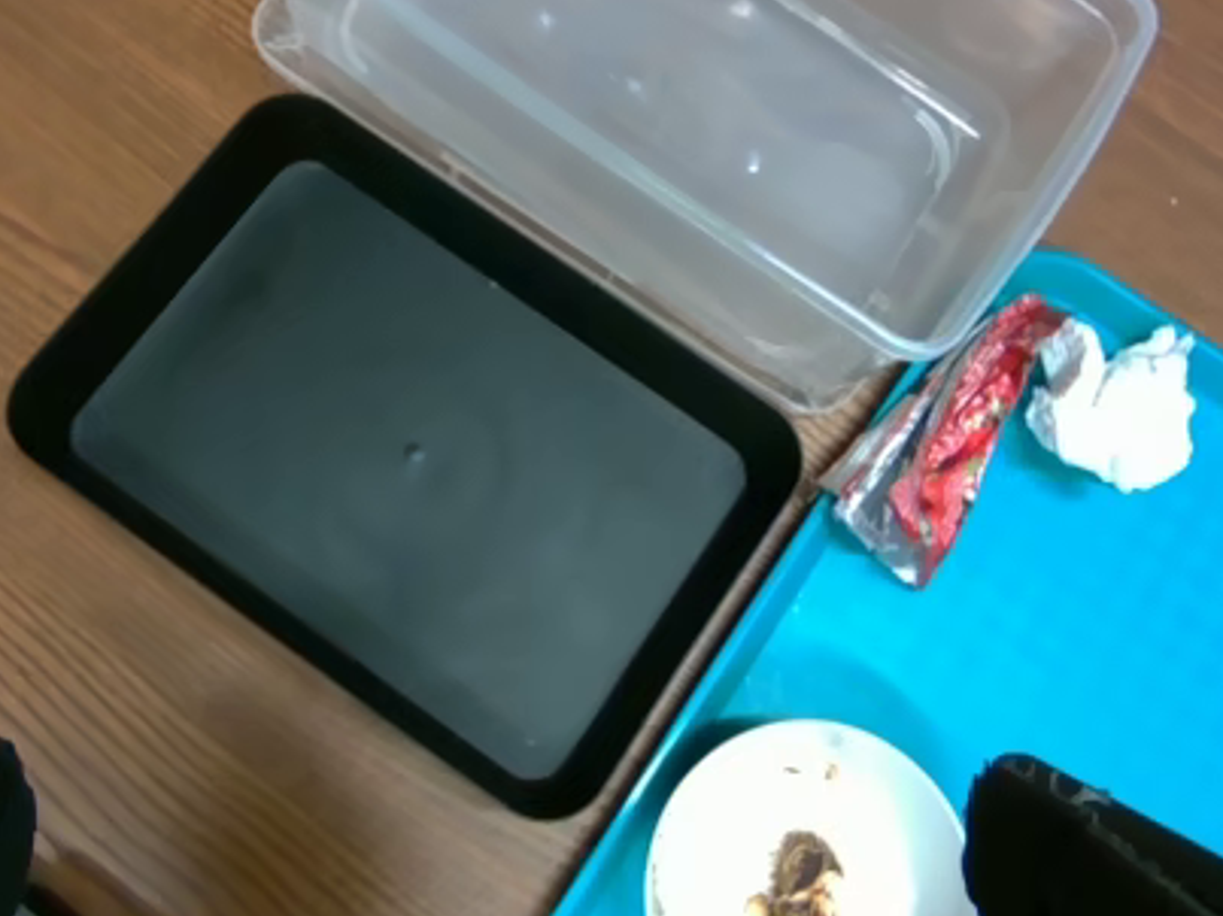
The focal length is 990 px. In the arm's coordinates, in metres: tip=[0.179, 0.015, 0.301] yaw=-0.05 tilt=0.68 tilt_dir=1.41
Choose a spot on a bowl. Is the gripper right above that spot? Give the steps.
Bowl: pixel (799, 777)
Spot straight below the gripper: (429, 697)
Gap right in the picture ≈ 0.145 m
Gap up in the picture ≈ -0.029 m
Picture right, in the arm's axes = (cos(yaw), sin(yaw)) = (cos(-0.05), sin(-0.05)) = (0.999, -0.050)
Picture up, in the arm's axes = (-sin(yaw), cos(yaw)) = (0.050, 0.999)
Move = gap right · picture right + gap up · picture up = 0.145 · (0.999, -0.050) + (-0.029) · (0.050, 0.999) = (0.143, -0.036) m
Goal = tip + move = (0.179, 0.015) + (0.143, -0.036) = (0.322, -0.021) m
Length of the move = √(0.143² + (-0.036)²) = 0.147 m
Lined up (within 0.02 m)? 0.147 ≥ 0.02, so no
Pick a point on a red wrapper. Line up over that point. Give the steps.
Red wrapper: pixel (908, 471)
Spot straight below the gripper: (429, 697)
Gap right in the picture ≈ 0.193 m
Gap up in the picture ≈ 0.093 m
Picture right, in the arm's axes = (cos(yaw), sin(yaw)) = (cos(-0.05), sin(-0.05)) = (0.999, -0.050)
Picture up, in the arm's axes = (-sin(yaw), cos(yaw)) = (0.050, 0.999)
Move = gap right · picture right + gap up · picture up = 0.193 · (0.999, -0.050) + 0.093 · (0.050, 0.999) = (0.197, 0.083) m
Goal = tip + move = (0.179, 0.015) + (0.197, 0.083) = (0.376, 0.098) m
Length of the move = √(0.197² + 0.083²) = 0.214 m
Lined up already (within 0.02 m)? 0.214 ≥ 0.02, so no
